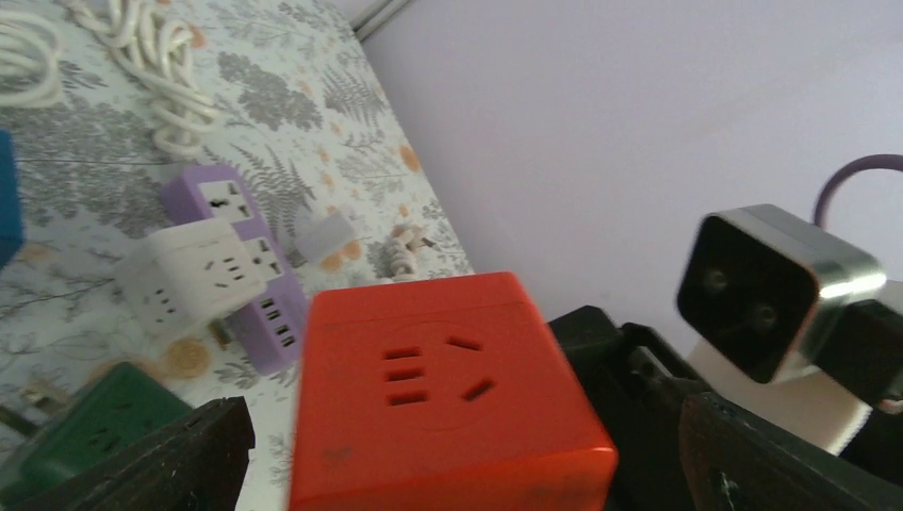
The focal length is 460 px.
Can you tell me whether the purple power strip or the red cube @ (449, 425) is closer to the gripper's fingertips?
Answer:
the red cube
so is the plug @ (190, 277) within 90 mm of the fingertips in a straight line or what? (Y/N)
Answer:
N
